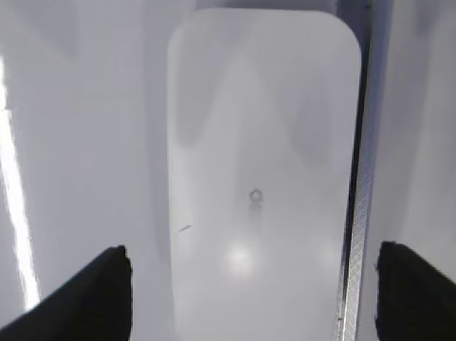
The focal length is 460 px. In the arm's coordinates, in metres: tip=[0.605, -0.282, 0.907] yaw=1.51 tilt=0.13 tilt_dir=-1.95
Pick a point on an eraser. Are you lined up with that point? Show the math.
Eraser: pixel (260, 179)
Where the gripper would land: (265, 197)
Gap right in the picture ≈ -0.002 m
Gap up in the picture ≈ 0.007 m
Picture right, in the arm's axes = (cos(yaw), sin(yaw)) = (cos(1.51), sin(1.51)) = (0.061, 0.998)
Picture up, in the arm's axes = (-sin(yaw), cos(yaw)) = (-0.998, 0.061)
Move = gap right * picture right + gap up * picture up = -0.002 * (0.061, 0.998) + 0.007 * (-0.998, 0.061) = (-0.007, -0.002) m
New position = tip + move = (0.605, -0.282) + (-0.007, -0.002) = (0.598, -0.284) m
Length of the move = sqrt((-0.007)^2 + (-0.002)^2) = 0.007 m
Lined up (within 0.02 m)? 0.007 < 0.02, so yes
